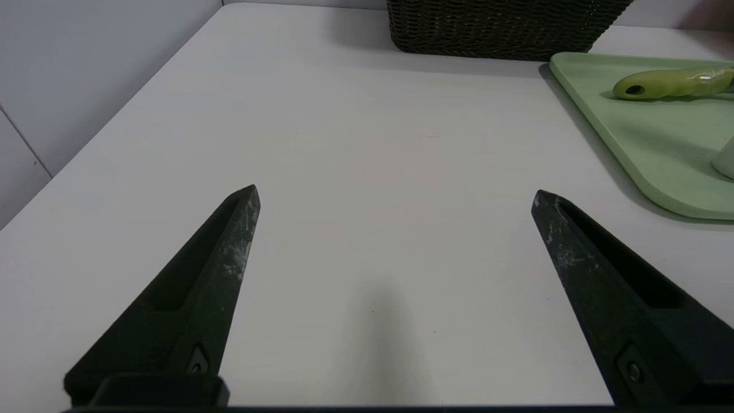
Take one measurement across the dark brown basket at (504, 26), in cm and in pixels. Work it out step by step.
Real span ≈ 24.1 cm
Edges: (389, 30), (605, 30)
Span in the image = 605 - 389 = 216 px
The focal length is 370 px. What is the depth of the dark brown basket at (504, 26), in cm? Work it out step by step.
Distance from the camera = focal length × real span / span in the image = 370 × 24.1 / 216 = 41.3 cm
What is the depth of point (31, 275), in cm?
20.0
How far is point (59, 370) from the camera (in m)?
0.165
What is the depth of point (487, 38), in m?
0.420
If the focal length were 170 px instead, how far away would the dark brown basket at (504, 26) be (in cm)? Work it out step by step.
Distance from the camera = focal length × real span / span in the image = 170 × 24.1 / 216 = 19.0 cm
